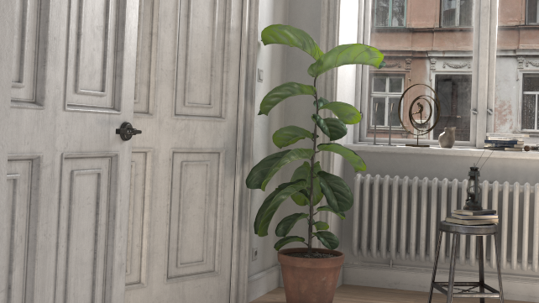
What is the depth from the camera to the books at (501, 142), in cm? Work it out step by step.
Edge pixels: (484, 142), (523, 142)
Actual size across the view ≈ 25.7 cm
Apparent size = 523 - 484 = 39 px
Focal length ≈ 740 px
Distance from the camera = focal length · actual size / apparent size = 740 · 25.7 / 39 = 487.6 cm
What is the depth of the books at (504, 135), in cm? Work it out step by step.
Edge pixels: (485, 135), (529, 135)
Actual size across the view ≈ 28.5 cm
Apparent size = 529 - 485 = 44 px
Distance from the camera = focal length · actual size / apparent size = 740 · 28.5 / 44 = 479.3 cm
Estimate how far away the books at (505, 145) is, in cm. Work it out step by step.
Edge pixels: (484, 145), (522, 145)
Actual size across the view ≈ 25.1 cm
Apparent size = 522 - 484 = 38 px
Distance from the camera = focal length · actual size / apparent size = 740 · 25.1 / 38 = 488.8 cm
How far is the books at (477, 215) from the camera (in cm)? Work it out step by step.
Edge pixels: (451, 215), (497, 215)
Actual size across the view ≈ 26.9 cm
Apparent size = 497 - 451 = 46 px
Distance from the camera = focal length · actual size / apparent size = 740 · 26.9 / 46 = 432.7 cm
